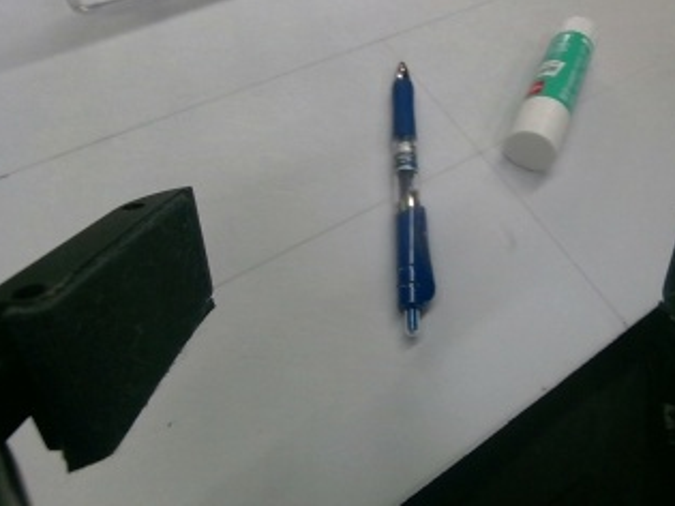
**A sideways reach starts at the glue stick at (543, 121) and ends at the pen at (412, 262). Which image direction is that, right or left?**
Left

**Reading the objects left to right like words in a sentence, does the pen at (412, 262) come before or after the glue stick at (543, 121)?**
Before

